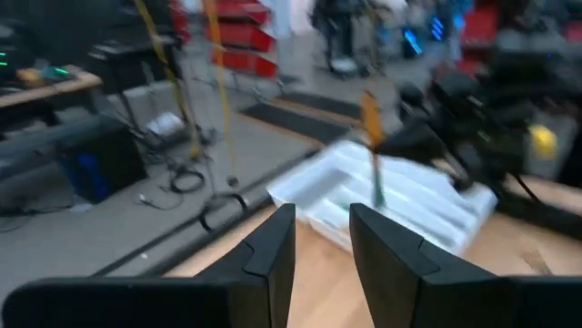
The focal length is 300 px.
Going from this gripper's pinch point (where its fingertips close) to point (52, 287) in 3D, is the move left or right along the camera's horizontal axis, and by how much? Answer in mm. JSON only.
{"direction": "left", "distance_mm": 38}

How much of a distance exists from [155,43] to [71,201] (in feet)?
4.722

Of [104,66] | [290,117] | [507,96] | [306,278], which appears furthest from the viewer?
[290,117]

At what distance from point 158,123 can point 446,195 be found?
292.0 centimetres

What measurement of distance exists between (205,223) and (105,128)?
3.832 ft

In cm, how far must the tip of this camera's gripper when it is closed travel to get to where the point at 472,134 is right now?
33.9

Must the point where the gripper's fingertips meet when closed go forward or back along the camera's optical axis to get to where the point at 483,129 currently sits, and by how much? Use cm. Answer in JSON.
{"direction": "forward", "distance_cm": 25.2}

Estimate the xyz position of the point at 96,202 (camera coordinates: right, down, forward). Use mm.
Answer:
(-1508, 275, 2245)

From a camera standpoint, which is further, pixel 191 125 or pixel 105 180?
pixel 191 125

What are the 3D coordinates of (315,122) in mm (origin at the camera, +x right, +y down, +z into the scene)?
(230, -465, 3105)

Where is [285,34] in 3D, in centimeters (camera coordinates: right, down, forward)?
(-11.8, -216.8, 481.1)

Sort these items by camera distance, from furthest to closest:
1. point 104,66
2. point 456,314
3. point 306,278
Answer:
point 104,66 > point 306,278 > point 456,314

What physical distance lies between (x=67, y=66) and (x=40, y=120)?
50.2 cm

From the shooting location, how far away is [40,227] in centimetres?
205.1

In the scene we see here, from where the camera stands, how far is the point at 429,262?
0.064 m

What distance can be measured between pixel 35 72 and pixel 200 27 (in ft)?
6.485

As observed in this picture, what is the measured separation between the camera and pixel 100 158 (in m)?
2.175

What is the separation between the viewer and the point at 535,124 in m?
0.359

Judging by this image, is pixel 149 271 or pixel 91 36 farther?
pixel 91 36

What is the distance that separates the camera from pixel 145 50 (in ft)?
8.170

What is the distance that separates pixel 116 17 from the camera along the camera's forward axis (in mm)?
2848

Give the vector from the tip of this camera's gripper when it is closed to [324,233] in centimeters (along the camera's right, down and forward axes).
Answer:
(5.2, 11.4, 47.8)

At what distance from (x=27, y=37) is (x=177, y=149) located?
4.685ft

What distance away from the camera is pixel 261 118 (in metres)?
3.322

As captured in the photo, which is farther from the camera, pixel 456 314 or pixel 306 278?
pixel 306 278

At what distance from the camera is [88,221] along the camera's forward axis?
81.17 inches

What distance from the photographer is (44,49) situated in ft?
7.993
